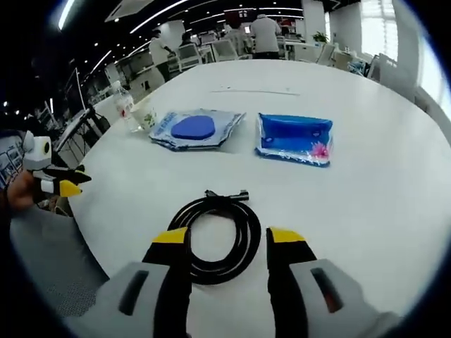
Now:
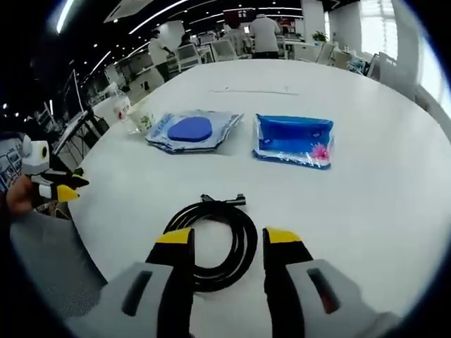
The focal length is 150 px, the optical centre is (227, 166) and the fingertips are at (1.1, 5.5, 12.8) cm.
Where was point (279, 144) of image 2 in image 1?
[280, 143]
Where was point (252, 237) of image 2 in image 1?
[256, 231]
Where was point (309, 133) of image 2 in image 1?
[309, 132]
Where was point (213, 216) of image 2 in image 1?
[217, 211]
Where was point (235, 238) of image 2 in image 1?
[239, 232]
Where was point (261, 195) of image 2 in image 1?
[263, 192]
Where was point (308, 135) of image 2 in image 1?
[308, 134]
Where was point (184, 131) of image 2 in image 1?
[187, 129]
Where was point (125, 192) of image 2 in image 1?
[128, 189]
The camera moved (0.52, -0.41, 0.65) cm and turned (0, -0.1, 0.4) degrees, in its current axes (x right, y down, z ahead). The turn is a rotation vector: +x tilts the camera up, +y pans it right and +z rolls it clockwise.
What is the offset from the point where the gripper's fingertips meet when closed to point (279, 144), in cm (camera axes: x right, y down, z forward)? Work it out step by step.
Match in image 1: (280, 143)
Lens distortion: small
Without the rotation = (280, 143) rotated by (0, 0.1, -0.4) degrees = (280, 143)
Parallax in x = 280 - 279 = 1 px, too small to triangulate
Depth: about 22.5 cm
Right of the camera: about 8.1 cm
Down from the camera: about -3.5 cm
From the fingertips = (right, down, depth) - fingertips = (8.1, -3.5, 22.5) - (1.1, 5.5, 12.8) = (7.0, -9.0, 9.7) cm
If I closed now, would that point be between the fingertips? no
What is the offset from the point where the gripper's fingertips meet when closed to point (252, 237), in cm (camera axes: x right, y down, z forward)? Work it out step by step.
Match in image 1: (256, 231)
Lens distortion: small
Without the rotation = (256, 231) rotated by (0, 0.1, -0.4) degrees = (257, 231)
Parallax in y = 231 - 237 = -6 px, too small to triangulate
Depth: about 13.8 cm
Right of the camera: about 2.5 cm
Down from the camera: about 7.1 cm
From the fingertips = (right, down, depth) - fingertips = (2.5, 7.1, 13.8) - (1.1, 5.5, 12.8) = (1.4, 1.6, 1.0) cm
If I closed now, would that point be between the fingertips? maybe
